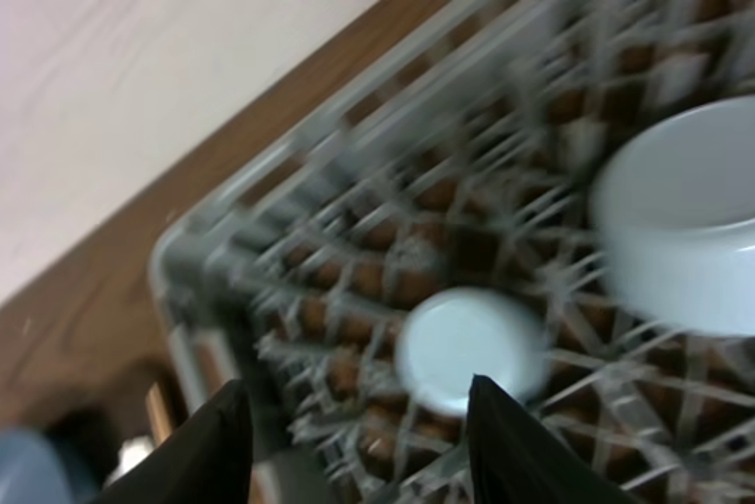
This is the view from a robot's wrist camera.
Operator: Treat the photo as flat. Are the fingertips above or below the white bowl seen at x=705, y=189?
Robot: Below
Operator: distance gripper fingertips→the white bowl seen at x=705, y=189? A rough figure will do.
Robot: About 0.18 meters
